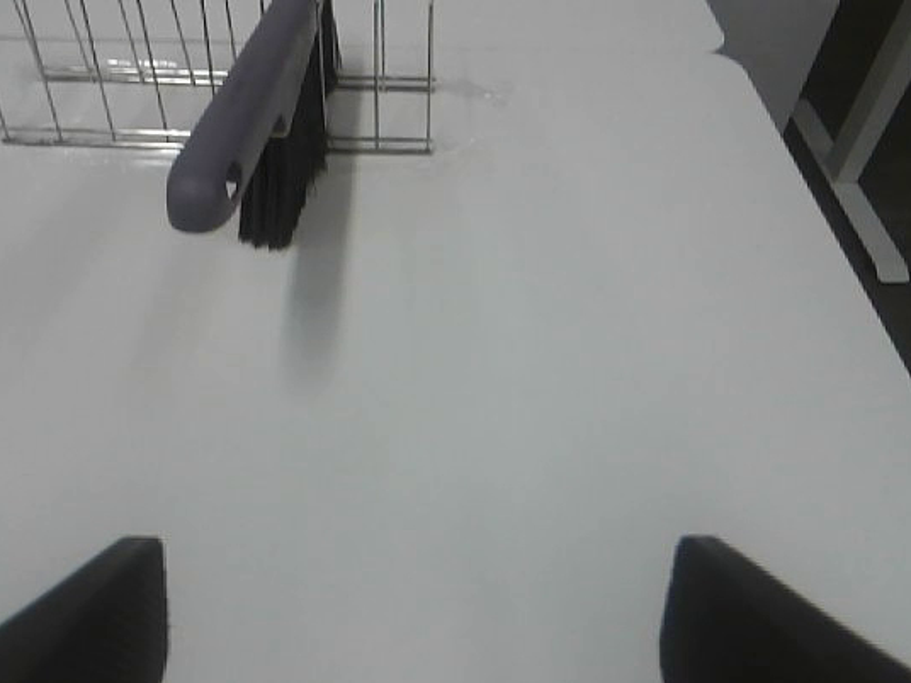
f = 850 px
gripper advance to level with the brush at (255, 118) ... 33 centimeters
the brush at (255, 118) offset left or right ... left: 7 centimeters
